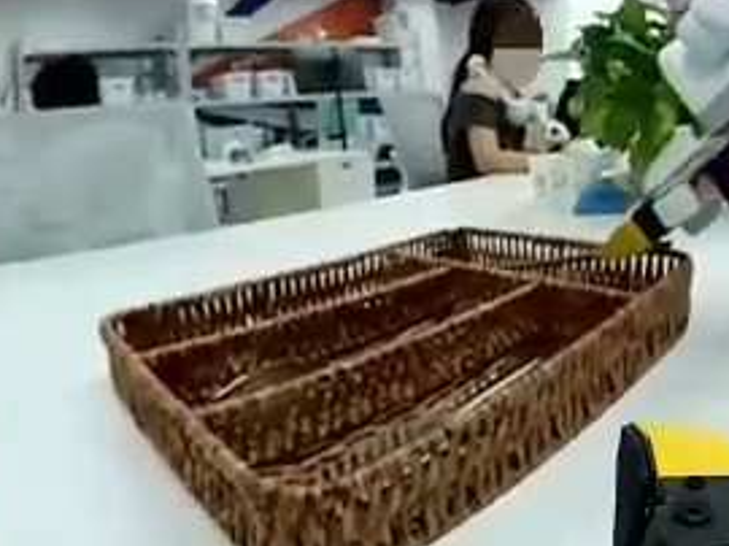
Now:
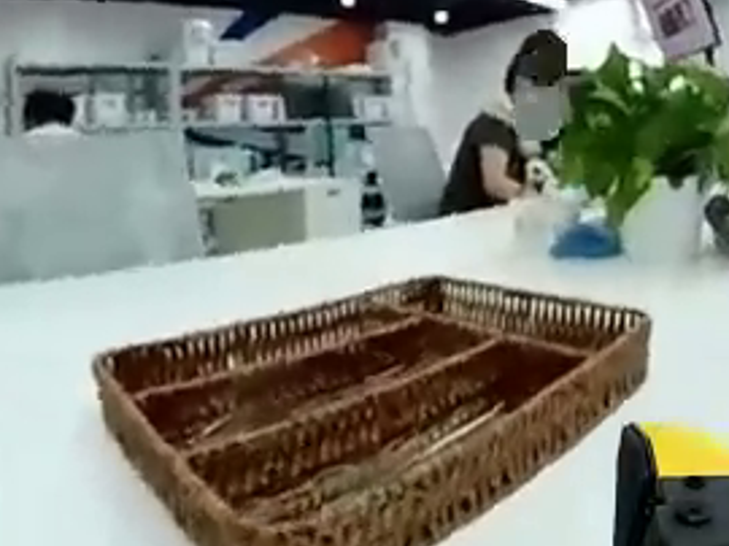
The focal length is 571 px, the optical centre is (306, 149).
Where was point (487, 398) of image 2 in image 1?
[526, 350]
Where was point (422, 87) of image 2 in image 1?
[432, 58]
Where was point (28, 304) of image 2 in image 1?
[38, 280]
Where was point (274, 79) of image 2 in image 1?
[282, 54]
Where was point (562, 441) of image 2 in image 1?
[610, 391]
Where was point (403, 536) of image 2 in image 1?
[447, 499]
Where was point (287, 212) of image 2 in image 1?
[301, 186]
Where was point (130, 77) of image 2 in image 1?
[138, 59]
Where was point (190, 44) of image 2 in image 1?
[196, 22]
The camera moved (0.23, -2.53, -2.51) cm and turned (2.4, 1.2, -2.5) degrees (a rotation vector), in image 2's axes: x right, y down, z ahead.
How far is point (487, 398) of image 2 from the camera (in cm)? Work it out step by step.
Match in image 1: (526, 350)
Lens distortion: too large to triangulate
Estimated depth ≈ 36.3 cm
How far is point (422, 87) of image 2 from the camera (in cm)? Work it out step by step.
Match in image 1: (432, 58)
Lens distortion: small
Corrected for the turn = (432, 58) rotated by (-2.4, -1.2, 2.5) degrees = (422, 88)
Shift in y = 88 − 87 = 1 px, too small to triangulate
Estimated depth ≈ 575.6 cm
